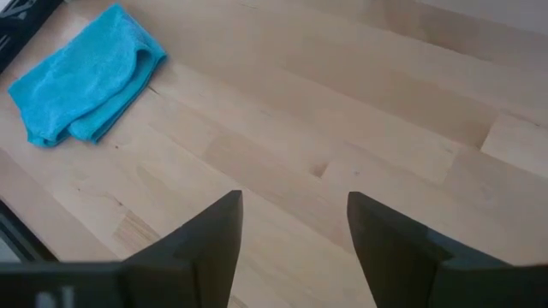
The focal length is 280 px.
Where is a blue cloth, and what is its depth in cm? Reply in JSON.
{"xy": [73, 95], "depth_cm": 39.9}
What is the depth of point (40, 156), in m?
0.39
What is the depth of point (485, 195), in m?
0.24
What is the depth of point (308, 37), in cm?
33.9
